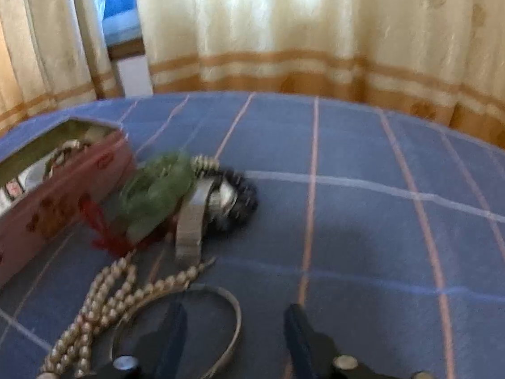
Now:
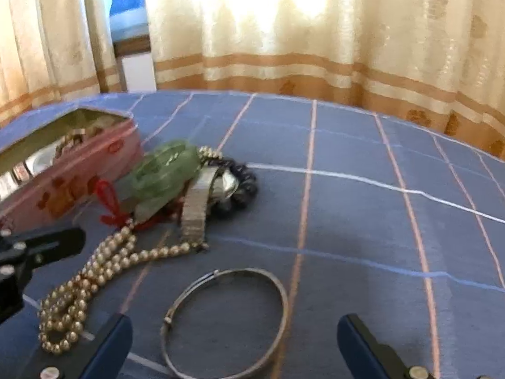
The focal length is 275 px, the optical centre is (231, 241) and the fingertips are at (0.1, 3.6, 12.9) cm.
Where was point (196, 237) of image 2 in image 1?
[192, 259]
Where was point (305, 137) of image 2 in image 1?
[308, 139]
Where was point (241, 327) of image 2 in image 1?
[243, 362]
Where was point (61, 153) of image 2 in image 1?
[51, 169]
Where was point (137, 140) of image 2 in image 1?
[128, 152]
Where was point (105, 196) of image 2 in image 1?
[93, 218]
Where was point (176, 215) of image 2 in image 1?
[170, 234]
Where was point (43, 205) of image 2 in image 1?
[33, 227]
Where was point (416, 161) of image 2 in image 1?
[426, 162]
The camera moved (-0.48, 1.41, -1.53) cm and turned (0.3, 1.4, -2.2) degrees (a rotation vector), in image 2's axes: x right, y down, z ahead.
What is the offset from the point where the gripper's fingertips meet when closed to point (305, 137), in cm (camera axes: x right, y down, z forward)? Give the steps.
Same point in image 1: (308, 139)
Lens distortion: small
With the camera's turn undone = (308, 139) rotated by (-0.3, -1.4, 2.2) degrees = (304, 144)
Parallax in y = 144 - 137 = 7 px, too small to triangulate
Estimated depth ≈ 27.4 cm
Right of the camera ≈ 8.1 cm
Down from the camera ≈ -11.3 cm
Offset = (right, down, depth) - fingertips = (8.1, -11.3, 27.4) - (0.1, 3.6, 12.9) = (8.0, -14.9, 14.5) cm
If I closed now, would that point be between the fingertips? no
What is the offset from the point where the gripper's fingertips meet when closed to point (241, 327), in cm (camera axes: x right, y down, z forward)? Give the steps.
Same point in image 1: (243, 362)
Lens distortion: too large to triangulate
Estimated depth ≈ 13.6 cm
Right of the camera = (x - centre x) × depth / focal length = (241 - 231) × 13.6 / 275 = 0.5 cm
Down from the camera = (y - centre y) × depth / focal length = (327 - 241) × 13.6 / 275 = 4.3 cm
Offset = (right, down, depth) - fingertips = (0.5, 4.3, 13.6) - (0.1, 3.6, 12.9) = (0.4, 0.7, 0.7) cm
If I closed now, would that point be between the fingertips? yes
